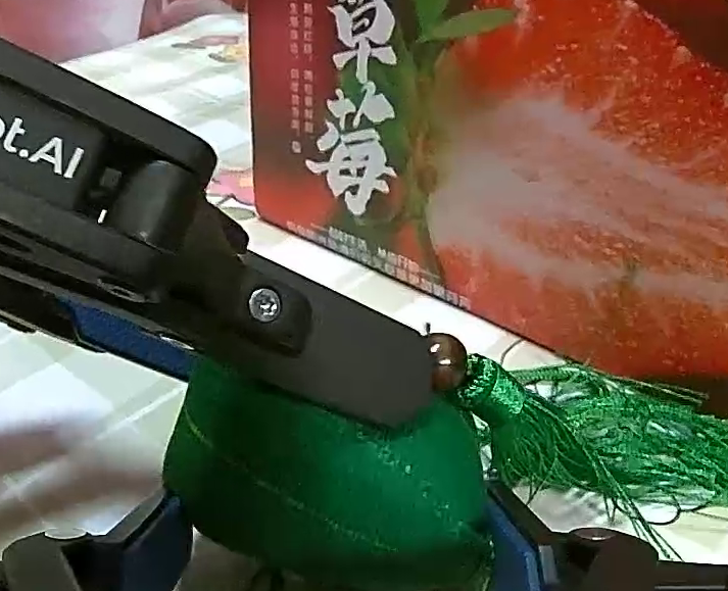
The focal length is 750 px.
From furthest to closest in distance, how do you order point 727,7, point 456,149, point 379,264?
point 379,264 → point 456,149 → point 727,7

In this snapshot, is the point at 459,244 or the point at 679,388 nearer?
the point at 679,388

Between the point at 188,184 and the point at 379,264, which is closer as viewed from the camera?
the point at 188,184

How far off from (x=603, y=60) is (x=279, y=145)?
0.144 metres

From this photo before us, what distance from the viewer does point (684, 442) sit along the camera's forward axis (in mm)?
200

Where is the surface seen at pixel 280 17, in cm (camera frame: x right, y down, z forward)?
(-3.0, -10.3, 27.0)

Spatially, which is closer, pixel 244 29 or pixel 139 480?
pixel 139 480

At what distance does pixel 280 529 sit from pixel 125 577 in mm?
33

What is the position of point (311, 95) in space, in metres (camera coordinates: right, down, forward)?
(-0.019, -0.074, 0.274)

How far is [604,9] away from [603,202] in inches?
2.20

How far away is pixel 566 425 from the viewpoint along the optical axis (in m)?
0.178

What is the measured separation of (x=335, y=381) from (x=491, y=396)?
4.7cm

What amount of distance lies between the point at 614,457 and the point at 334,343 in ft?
0.334

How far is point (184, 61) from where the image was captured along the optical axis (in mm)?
548

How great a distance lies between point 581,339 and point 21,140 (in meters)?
0.196

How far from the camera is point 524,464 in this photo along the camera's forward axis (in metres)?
0.175

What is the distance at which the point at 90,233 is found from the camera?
8.1 cm

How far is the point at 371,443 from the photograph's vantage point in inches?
5.18

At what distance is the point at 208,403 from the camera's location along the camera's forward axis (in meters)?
0.127

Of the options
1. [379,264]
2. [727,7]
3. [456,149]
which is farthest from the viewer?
[379,264]

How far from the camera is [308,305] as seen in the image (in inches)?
4.81

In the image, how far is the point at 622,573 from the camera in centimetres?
8.2

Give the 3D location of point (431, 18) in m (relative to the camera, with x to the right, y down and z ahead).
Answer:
(0.022, -0.087, 0.227)
